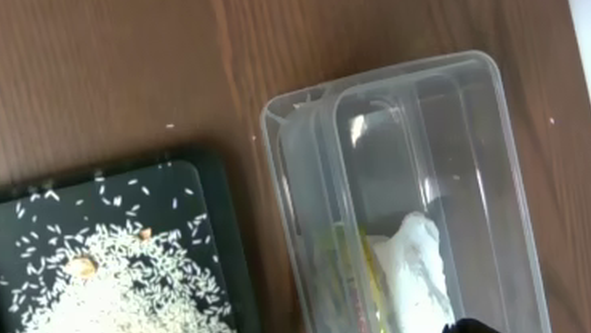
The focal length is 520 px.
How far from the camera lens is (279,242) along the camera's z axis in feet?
1.365

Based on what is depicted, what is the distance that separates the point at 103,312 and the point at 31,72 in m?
0.179

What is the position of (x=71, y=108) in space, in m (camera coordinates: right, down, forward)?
(-0.160, -0.042, 0.354)

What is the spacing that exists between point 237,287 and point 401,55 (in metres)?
0.241

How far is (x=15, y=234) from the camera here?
336 millimetres

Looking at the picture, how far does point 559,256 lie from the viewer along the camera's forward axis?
531 mm

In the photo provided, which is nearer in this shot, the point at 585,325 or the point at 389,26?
the point at 389,26

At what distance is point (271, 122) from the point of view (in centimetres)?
41.3

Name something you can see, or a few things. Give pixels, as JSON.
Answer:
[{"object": "clear bin", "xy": [465, 133]}]

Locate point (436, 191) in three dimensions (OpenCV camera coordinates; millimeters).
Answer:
(118, 21, 466)

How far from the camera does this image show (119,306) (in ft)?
1.190

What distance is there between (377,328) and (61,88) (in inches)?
10.52

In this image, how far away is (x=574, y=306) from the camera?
537 mm

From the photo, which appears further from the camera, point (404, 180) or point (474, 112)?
point (404, 180)

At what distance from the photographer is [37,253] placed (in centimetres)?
34.2

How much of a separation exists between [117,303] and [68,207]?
7.8cm

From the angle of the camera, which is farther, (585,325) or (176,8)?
(585,325)

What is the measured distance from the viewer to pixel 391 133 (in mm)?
453
